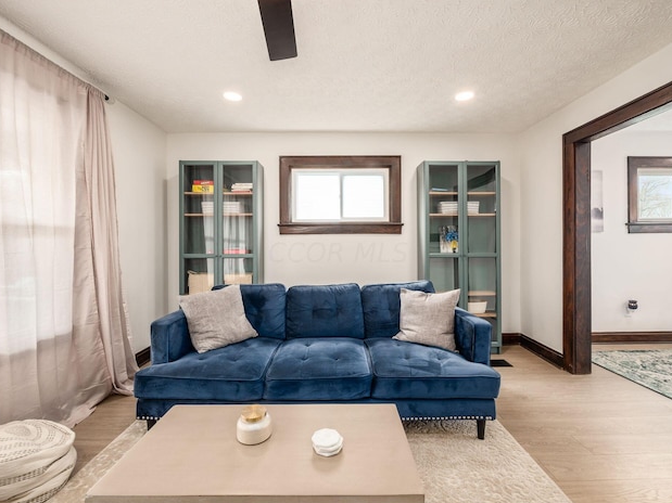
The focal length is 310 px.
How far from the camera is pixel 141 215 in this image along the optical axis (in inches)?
126

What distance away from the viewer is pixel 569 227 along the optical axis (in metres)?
2.94

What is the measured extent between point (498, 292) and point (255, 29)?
10.8 feet

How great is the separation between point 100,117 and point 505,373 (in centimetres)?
420

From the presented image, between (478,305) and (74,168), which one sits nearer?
(74,168)

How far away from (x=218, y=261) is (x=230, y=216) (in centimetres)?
52

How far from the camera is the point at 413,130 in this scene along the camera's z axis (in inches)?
143

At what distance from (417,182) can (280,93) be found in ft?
6.01

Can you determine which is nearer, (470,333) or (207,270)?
(470,333)

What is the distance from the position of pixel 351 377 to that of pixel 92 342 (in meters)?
2.00

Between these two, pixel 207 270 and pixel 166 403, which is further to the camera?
pixel 207 270

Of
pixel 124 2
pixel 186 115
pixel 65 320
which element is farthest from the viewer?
pixel 186 115

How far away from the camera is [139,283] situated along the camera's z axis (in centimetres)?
316

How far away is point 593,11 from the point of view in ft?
5.76

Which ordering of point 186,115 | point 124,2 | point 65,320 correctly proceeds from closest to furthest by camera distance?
point 124,2 < point 65,320 < point 186,115

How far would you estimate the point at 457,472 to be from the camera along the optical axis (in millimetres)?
1626

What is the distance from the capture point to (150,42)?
2.04 metres

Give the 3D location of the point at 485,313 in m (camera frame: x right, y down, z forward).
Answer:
(1.68, 0.70, 3.45)

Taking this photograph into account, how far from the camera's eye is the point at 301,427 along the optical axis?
52.6 inches

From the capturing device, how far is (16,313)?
187 cm

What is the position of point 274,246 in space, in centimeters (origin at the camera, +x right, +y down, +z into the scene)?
(-73, -6, 368)

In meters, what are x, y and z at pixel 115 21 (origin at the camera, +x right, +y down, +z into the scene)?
(-1.31, -1.37, 1.84)

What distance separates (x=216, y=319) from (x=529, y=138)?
3801mm
